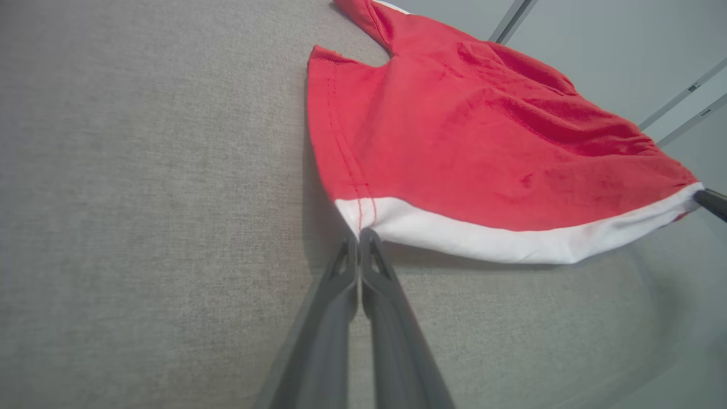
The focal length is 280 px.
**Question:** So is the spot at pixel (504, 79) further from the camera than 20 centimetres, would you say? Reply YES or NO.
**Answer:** YES

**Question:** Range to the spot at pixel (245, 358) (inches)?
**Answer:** about 3.8 inches

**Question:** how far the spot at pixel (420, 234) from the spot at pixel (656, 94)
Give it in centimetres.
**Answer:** about 154.3 centimetres

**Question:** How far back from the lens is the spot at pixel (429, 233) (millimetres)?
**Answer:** about 131 millimetres

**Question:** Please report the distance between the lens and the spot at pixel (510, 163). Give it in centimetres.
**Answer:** about 19.9 centimetres

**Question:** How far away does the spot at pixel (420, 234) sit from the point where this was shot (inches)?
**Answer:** about 5.0 inches

